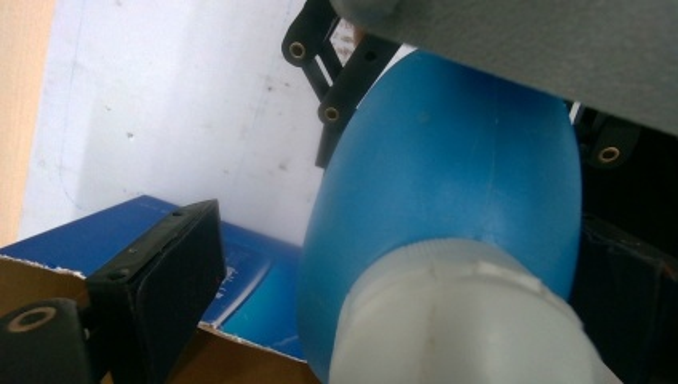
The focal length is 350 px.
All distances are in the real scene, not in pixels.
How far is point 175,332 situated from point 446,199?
2.44 inches

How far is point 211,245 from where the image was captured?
0.088 metres

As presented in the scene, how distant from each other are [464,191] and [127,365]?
0.071 metres

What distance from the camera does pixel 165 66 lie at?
1.086 ft

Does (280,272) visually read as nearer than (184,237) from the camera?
No

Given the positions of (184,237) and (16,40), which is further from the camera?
(16,40)

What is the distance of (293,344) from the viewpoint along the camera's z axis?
8.68 inches

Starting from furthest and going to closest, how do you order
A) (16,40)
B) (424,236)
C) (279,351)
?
(16,40)
(279,351)
(424,236)

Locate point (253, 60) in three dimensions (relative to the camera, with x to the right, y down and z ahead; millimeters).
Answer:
(-82, -126, 328)

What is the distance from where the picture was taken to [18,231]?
0.380m

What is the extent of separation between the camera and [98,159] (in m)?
0.354

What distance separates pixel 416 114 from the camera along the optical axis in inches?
2.89

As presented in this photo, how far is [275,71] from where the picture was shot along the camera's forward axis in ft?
1.085

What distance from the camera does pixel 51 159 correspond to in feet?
1.163

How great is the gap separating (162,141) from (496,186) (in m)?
0.354

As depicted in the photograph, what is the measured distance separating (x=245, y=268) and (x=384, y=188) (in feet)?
0.801

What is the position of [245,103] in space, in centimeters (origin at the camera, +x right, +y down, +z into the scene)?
(-9.2, -8.7, 33.8)

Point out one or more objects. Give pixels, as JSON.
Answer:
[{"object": "white cap", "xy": [456, 319]}]
